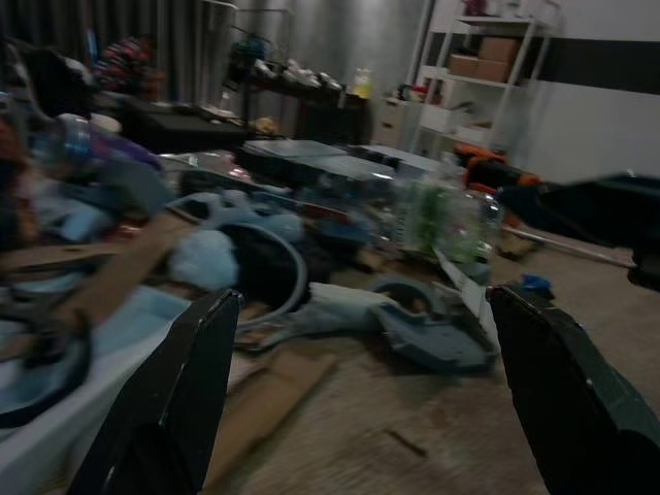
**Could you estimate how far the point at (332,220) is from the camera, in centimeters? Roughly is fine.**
Roughly 38 cm from the viewpoint.

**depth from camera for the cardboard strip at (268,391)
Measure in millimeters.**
It's roughly 228 mm from the lens.

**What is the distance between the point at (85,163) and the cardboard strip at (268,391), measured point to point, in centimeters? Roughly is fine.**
About 28 cm apart.

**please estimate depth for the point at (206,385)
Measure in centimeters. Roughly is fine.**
8 cm, roughly.

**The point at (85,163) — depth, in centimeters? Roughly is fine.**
Its depth is about 37 cm.

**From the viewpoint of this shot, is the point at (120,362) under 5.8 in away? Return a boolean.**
false

